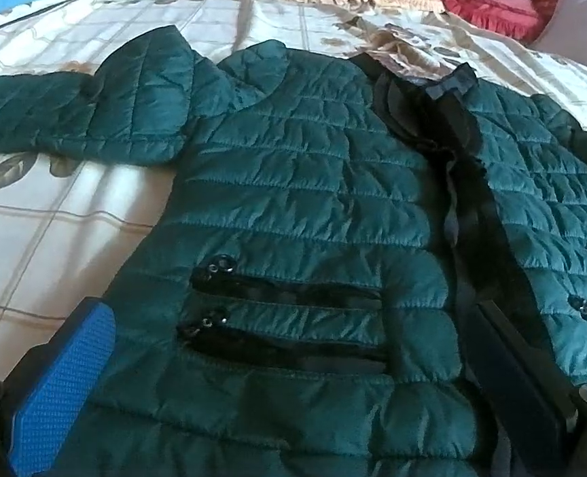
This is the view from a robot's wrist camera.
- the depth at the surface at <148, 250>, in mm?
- Roughly 250mm.
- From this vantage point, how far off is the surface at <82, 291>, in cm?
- The depth is 25.3cm.
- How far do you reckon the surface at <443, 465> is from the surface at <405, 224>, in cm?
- Estimated: 16.5cm.
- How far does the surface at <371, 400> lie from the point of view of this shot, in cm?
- Somewhere near 18.7cm.
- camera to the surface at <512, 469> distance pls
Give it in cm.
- Around 15.8cm.
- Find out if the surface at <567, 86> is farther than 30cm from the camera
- yes
